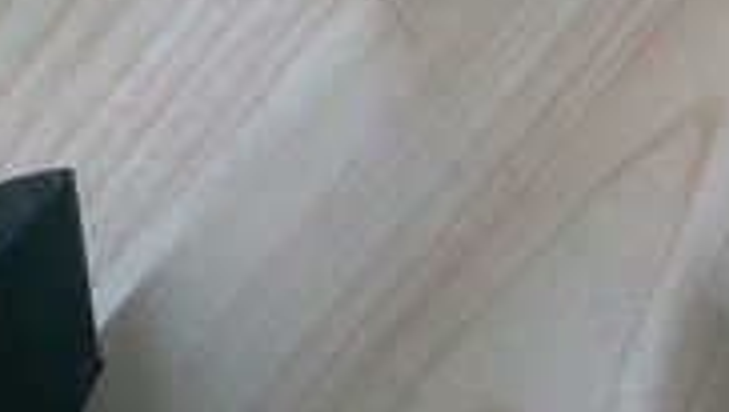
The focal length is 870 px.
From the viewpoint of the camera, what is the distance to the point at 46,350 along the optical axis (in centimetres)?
8.0

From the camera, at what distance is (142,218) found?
108 mm

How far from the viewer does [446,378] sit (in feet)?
0.322

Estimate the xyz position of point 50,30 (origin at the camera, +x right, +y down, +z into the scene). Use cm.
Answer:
(-4.3, -2.4, 12.1)

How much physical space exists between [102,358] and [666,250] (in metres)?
0.068

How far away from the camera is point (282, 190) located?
109mm

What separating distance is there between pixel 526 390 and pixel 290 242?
3.3 cm

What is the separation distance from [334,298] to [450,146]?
0.084 feet

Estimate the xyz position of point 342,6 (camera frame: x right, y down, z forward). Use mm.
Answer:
(-3, -28, 123)

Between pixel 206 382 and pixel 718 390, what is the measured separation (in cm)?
5.8

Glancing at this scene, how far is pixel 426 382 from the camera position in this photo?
9.8 centimetres

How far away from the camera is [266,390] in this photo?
0.097 m

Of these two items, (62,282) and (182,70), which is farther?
(182,70)

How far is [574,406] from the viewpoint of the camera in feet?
0.317

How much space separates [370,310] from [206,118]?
3.4 centimetres

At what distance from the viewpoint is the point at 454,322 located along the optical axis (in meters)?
0.101

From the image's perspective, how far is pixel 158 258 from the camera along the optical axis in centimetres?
10.5

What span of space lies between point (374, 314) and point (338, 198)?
16mm

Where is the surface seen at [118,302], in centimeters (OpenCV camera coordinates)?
(-2.9, 1.1, 10.3)

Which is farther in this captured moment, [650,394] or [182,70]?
[182,70]

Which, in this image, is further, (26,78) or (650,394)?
(26,78)
